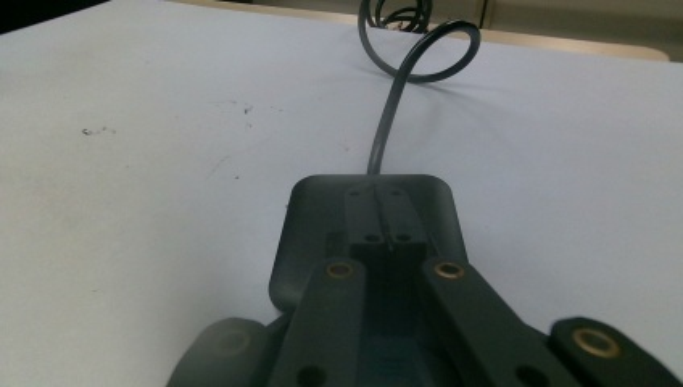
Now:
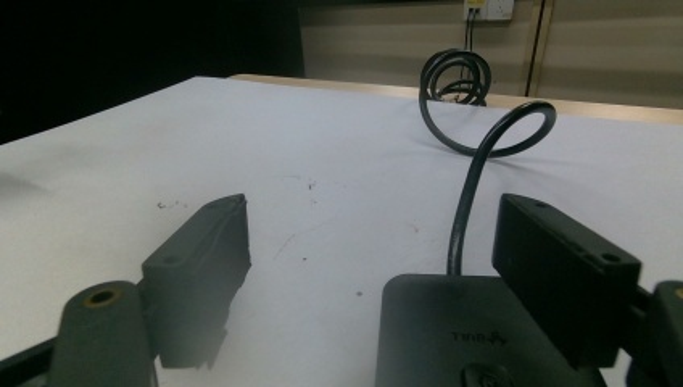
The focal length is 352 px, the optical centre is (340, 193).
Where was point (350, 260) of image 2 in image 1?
[281, 177]
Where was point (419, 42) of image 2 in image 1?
out of view
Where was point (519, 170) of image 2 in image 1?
[449, 94]
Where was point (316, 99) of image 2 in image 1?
[257, 24]
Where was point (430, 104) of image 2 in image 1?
[372, 29]
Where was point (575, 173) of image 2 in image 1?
[499, 97]
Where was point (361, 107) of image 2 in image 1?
[303, 33]
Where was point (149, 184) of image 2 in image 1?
[71, 111]
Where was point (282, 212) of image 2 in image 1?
[216, 135]
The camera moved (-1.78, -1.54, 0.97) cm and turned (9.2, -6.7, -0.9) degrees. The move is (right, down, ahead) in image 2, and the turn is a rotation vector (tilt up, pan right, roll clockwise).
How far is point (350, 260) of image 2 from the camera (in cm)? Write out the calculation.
Match in image 1: (281, 177)
Lens distortion: small
With the camera's turn undone = (281, 177) rotated by (-9.2, 6.7, 0.9) degrees = (322, 233)
Disparity in x = 322 − 350 = -28 px
Pixels from centre = 322 − 340 = -18 px
Depth = (focal length × move right − pixels from centre × move ahead) / disparity = (352 × (-1.78) − (-18) × 0.97) / (-28) = (-626.56 − (-17.46)) / (-28) = -609.1 / (-28) = 21.8 cm
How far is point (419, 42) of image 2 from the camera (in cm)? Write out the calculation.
Match in image 1: out of view, so can't triangulate
Estimated depth ≈ 151.9 cm
